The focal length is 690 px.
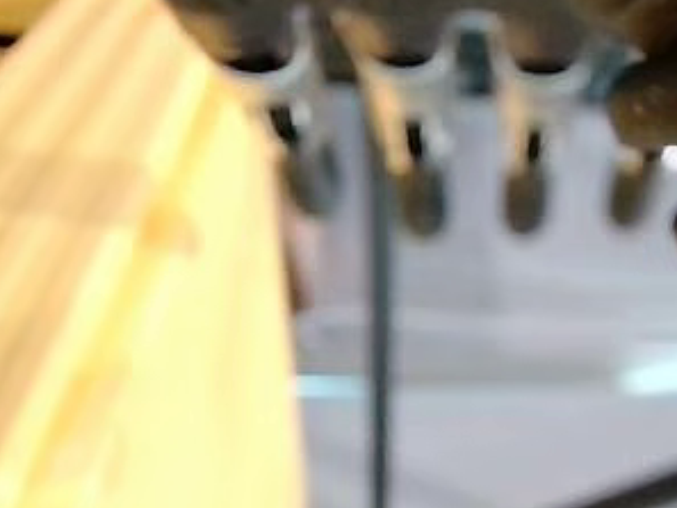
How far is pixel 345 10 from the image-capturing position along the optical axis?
0.328 feet

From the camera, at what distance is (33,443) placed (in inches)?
4.62

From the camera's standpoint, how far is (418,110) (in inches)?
5.45

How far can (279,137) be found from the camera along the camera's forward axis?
141mm

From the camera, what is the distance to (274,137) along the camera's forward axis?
141 mm

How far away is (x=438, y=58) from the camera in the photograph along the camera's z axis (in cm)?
12.2

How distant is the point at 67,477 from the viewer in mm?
120

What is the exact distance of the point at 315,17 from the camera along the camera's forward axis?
0.10 metres
